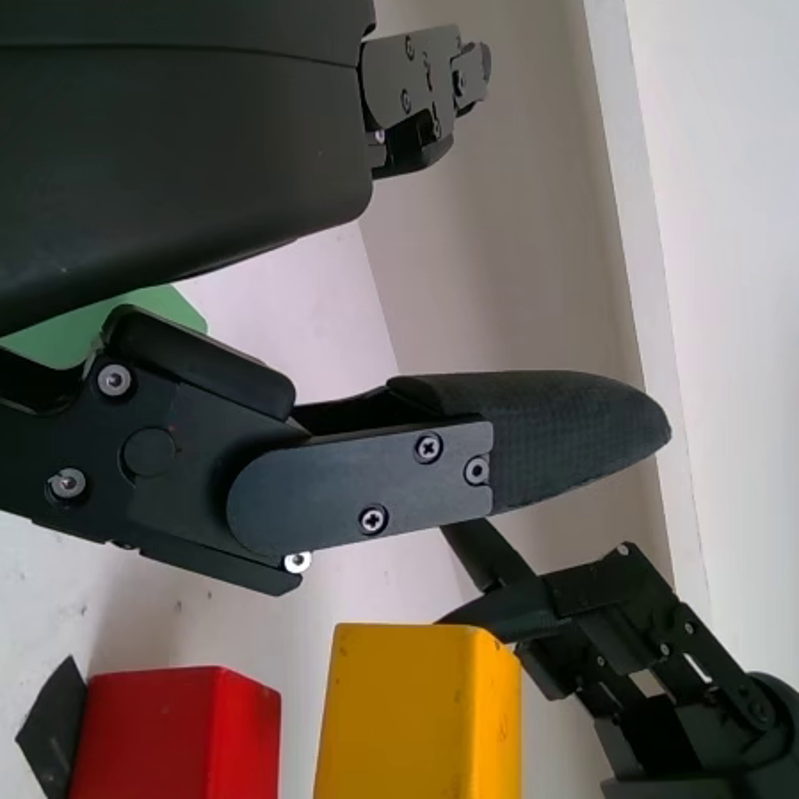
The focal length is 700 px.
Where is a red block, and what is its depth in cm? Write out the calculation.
Position in the image: (175, 732)
Endpoints: (82, 733), (278, 733)
Size in the image = 278 − 82 = 196 px
Real size ≈ 5.9 cm
Depth = focal length × real size / size in the image = 700 × 5.9 / 196 = 21.1 cm
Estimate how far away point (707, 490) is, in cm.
67.7
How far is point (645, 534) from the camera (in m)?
0.705
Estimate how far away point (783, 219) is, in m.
0.588
